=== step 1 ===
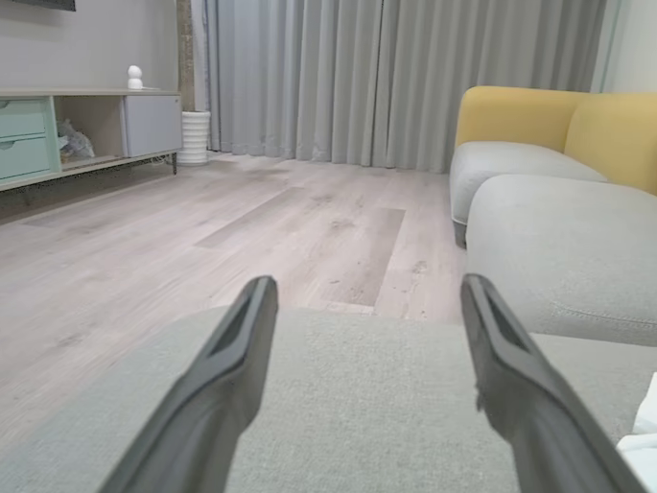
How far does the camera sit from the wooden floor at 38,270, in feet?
4.9 ft
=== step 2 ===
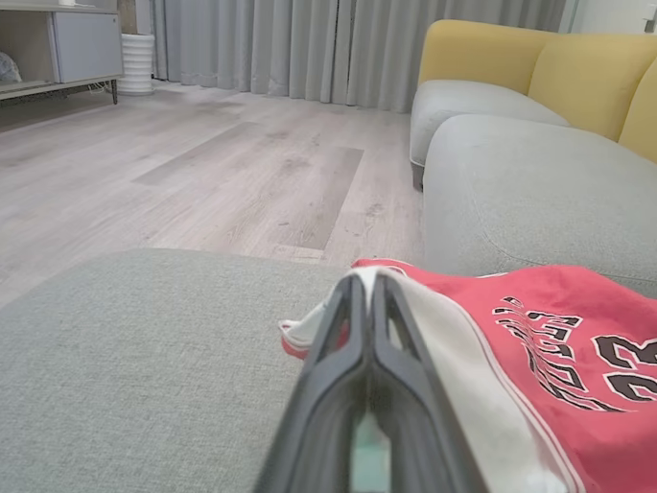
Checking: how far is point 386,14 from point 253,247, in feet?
8.9 ft
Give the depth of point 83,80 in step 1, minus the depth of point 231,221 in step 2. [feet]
3.9 ft
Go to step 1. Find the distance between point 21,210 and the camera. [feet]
6.9 ft
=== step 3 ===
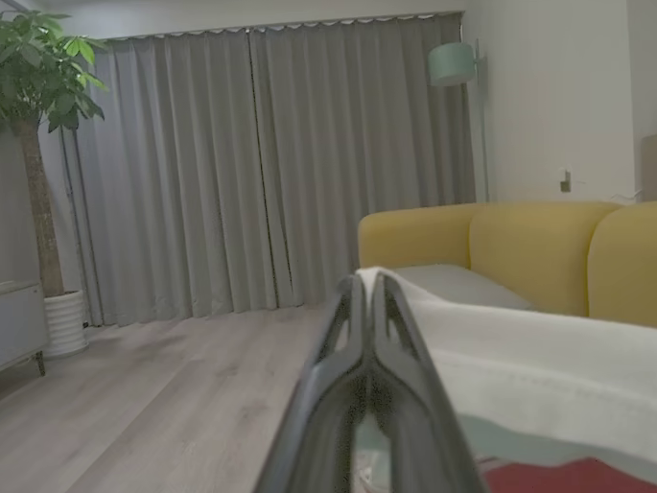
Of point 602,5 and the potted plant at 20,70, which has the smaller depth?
point 602,5
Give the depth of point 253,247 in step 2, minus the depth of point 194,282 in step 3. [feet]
-7.3 ft
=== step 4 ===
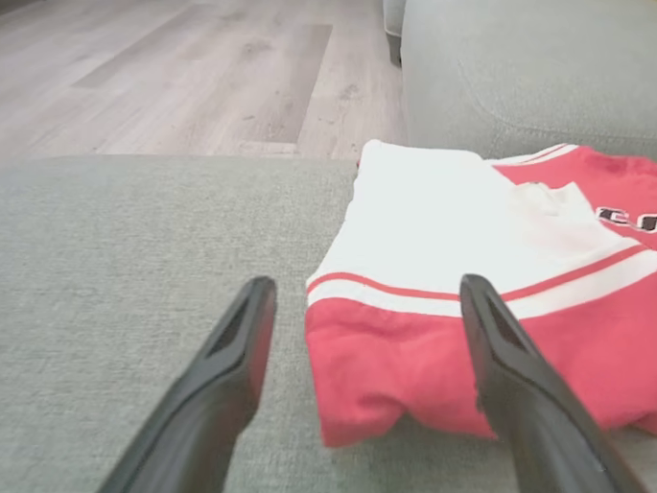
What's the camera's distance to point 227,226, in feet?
0.8 ft
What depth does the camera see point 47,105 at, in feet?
4.4 ft
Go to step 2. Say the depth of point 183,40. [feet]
11.7 ft
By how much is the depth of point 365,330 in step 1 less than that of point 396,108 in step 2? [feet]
10.1 ft
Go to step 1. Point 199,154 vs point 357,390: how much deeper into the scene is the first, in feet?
9.6 ft
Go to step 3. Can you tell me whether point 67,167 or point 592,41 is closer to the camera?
point 592,41
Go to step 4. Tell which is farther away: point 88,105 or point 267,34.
point 267,34
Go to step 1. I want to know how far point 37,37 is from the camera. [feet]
7.6 ft
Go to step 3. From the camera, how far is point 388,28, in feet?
11.1 ft
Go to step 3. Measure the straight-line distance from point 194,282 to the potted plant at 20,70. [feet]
5.4 ft
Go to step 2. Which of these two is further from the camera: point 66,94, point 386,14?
point 386,14
